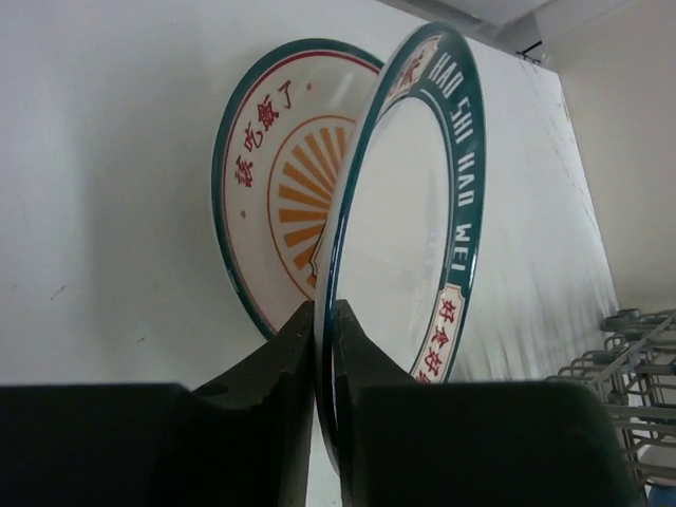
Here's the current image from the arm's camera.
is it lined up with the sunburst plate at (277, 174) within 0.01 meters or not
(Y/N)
N
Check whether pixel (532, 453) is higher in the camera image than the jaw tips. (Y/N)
N
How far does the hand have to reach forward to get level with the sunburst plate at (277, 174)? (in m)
0.083 meters
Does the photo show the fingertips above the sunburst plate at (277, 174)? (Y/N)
N
